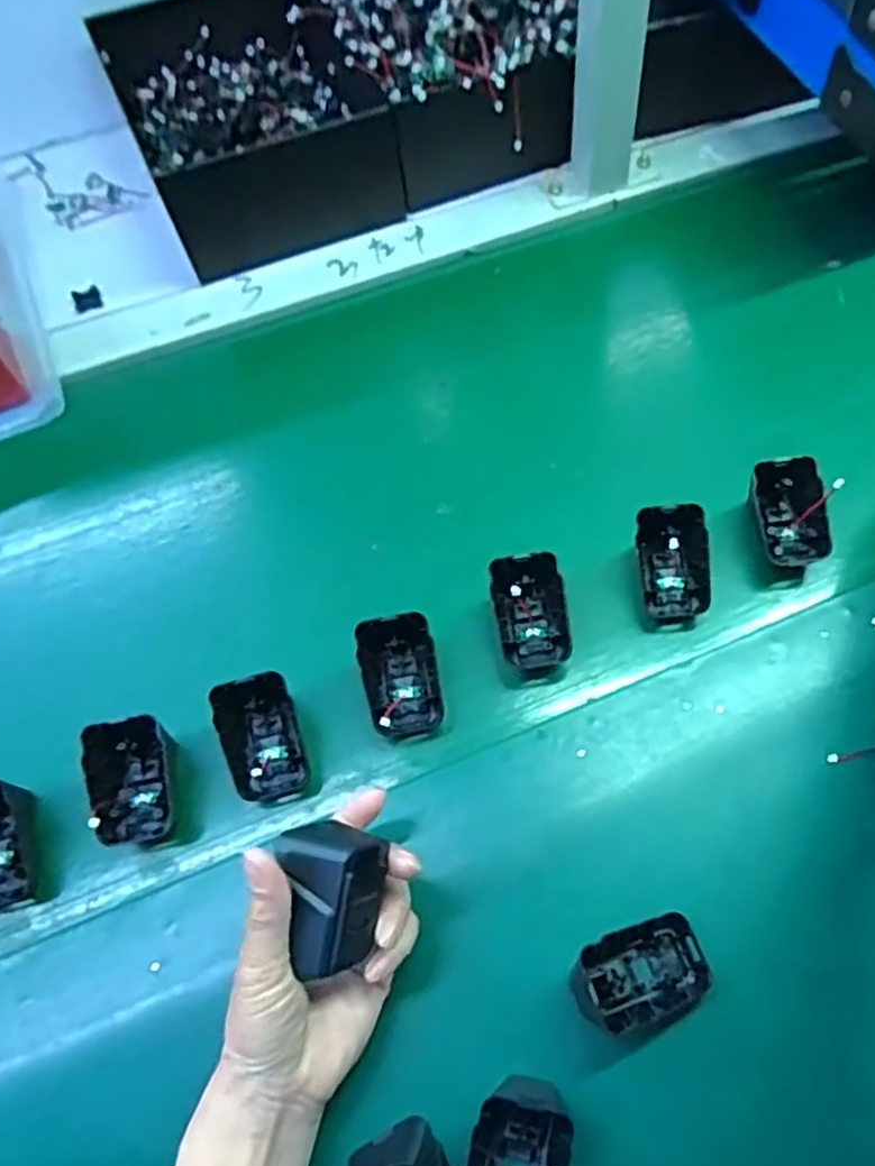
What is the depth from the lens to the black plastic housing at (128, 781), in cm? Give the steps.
Edge pixels: (144, 714), (144, 848)
True size parallel to the image plane ≈ 7.6 cm
Apparent size = 848 − 714 = 134 px
Focal length ≈ 750 px
Depth = focal length × true size / apparent size = 750 × 7.6 / 134 = 42.5 cm
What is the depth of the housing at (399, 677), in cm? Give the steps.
Edge pixels: (388, 617), (412, 739)
True size parallel to the image plane ≈ 7.4 cm
Apparent size = √((412 − 388)² + (739 − 617)²) = 124 px
Depth = focal length × true size / apparent size = 750 × 7.4 / 124 = 44.8 cm
